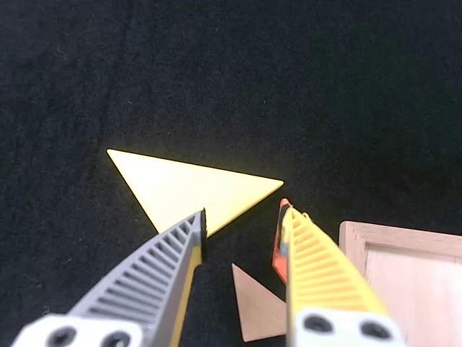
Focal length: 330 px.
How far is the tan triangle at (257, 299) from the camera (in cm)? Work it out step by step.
Actual span: about 2.0 cm
Edges: (237, 303), (276, 297)
Span in the image = sqrt((276 - 237)^2 + (303 - 297)^2) = 39 px
Distance from the camera = focal length * actual span / span in the image = 330 * 2.0 / 39 = 16.9 cm
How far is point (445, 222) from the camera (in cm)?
18.1
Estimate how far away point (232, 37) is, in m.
0.214
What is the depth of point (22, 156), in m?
0.183
